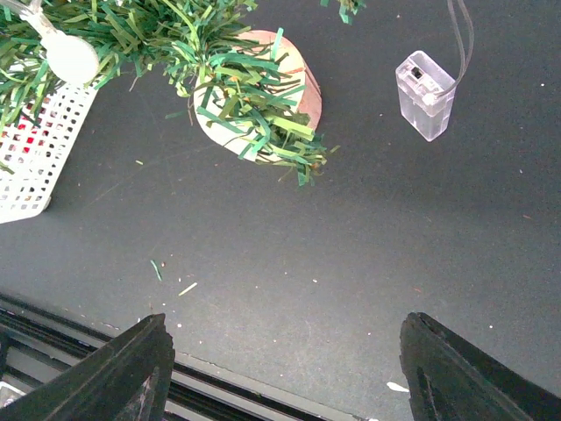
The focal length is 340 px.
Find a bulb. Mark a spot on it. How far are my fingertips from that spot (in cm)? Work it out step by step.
Where the fingertips would meet: pixel (287, 331), depth ≈ 9.6 cm
Bulb: pixel (73, 60), depth ≈ 11.4 cm
Forward = object depth - fingertip depth = 11.4 - 9.6 = 1.8 cm
Right of the fingertips ≈ -7.1 cm
Down from the fingertips ≈ -8.4 cm
Total distance = sqrt(forward^2 + right^2 + down^2) = sqrt(1.8^2 + (-7.1)^2 + (-8.4)^2) = 11.1 cm
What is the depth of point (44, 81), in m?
0.137
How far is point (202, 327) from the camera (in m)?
0.309
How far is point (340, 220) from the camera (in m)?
0.275
